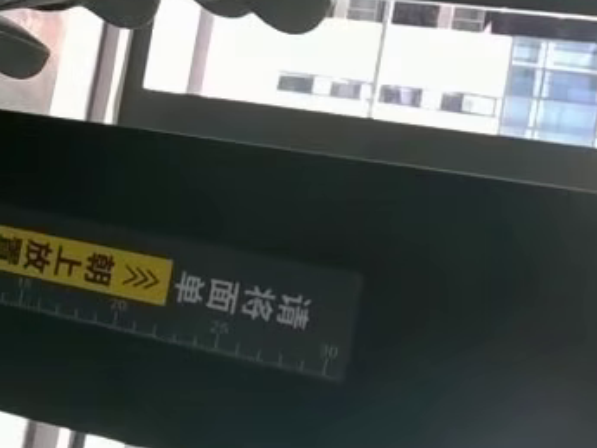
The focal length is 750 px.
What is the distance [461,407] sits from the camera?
0.292m

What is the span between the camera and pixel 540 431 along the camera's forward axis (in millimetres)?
291

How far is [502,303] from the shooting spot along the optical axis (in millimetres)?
292

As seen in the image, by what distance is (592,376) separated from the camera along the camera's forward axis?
29.0 centimetres

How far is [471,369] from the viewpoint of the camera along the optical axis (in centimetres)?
29.2

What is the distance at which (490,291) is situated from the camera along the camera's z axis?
29.2 cm

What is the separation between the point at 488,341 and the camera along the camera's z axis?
0.292 metres

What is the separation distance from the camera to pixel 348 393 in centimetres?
29.5

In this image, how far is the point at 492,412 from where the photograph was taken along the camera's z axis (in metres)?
0.292
